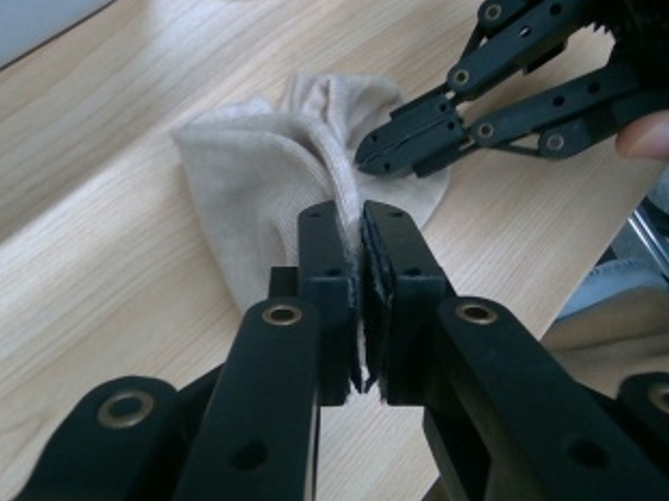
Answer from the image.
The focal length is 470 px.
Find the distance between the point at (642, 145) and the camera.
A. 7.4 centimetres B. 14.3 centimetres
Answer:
B. 14.3 centimetres
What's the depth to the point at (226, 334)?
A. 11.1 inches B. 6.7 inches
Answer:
B. 6.7 inches
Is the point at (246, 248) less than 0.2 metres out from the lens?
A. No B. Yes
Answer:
B. Yes
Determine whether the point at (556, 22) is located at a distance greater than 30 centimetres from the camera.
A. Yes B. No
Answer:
B. No
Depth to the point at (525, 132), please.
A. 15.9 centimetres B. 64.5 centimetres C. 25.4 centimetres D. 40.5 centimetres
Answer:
A. 15.9 centimetres
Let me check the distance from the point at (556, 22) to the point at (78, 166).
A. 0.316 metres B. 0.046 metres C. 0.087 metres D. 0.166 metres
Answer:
D. 0.166 metres
